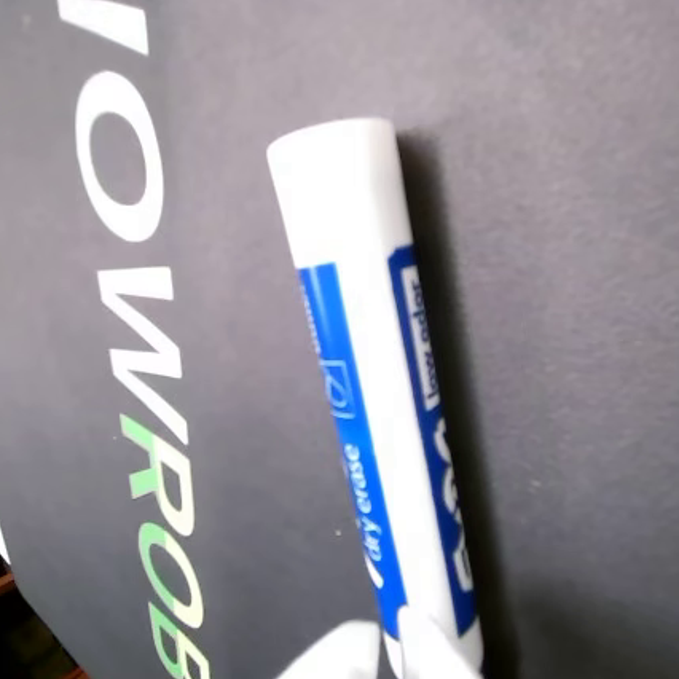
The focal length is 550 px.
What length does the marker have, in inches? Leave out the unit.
2.9
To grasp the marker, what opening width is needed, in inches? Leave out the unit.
0.7
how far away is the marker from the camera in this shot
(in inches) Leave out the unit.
3.0
